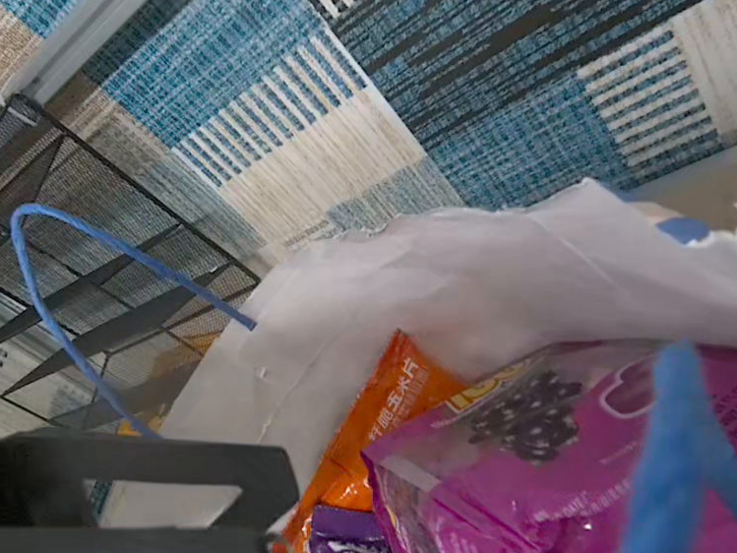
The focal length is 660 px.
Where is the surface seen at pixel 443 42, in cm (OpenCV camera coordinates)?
(5.8, -17.4, 55.1)

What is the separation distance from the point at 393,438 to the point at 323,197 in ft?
1.284

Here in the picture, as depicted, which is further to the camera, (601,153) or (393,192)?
(393,192)

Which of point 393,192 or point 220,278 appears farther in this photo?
point 220,278

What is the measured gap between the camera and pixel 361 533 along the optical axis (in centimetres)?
33.2

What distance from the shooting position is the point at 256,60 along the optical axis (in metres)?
0.584

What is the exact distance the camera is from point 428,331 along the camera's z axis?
0.348 meters

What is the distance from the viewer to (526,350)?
13.04 inches

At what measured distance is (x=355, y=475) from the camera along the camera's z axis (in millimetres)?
338

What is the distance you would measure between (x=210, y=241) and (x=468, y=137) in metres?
0.294

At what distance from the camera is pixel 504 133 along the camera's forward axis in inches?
23.68

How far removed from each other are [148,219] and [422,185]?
0.308 meters

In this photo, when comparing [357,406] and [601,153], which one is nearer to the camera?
[357,406]

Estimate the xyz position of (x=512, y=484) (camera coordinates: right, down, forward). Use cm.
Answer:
(5.2, 7.2, 24.2)

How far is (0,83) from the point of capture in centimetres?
62.7

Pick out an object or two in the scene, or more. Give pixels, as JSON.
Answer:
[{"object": "magenta grape packet", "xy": [565, 470]}]

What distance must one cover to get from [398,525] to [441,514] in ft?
0.196

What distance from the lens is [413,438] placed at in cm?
31.5
